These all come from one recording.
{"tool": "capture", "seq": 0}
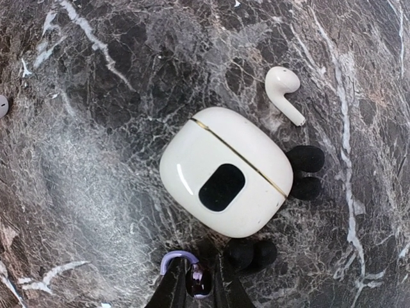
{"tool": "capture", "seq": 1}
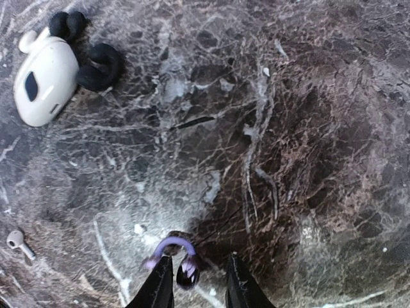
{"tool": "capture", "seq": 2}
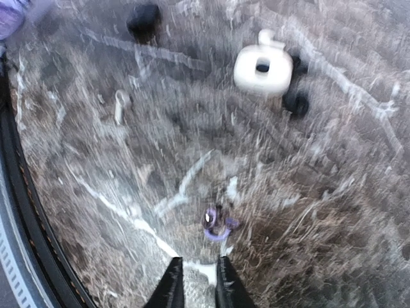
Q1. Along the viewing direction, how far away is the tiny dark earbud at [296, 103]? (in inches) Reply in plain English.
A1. Roughly 6.8 inches from the viewpoint.

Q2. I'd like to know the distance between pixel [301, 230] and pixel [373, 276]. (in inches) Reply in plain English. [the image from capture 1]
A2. Looks like 2.4 inches.

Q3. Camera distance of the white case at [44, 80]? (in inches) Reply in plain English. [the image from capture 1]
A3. About 3.7 inches from the camera.

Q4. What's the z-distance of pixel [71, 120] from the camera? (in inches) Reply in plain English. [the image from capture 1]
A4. The camera is 4.6 inches from pixel [71, 120].

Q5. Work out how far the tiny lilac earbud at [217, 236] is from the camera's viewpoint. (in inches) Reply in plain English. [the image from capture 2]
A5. 6.4 inches or so.

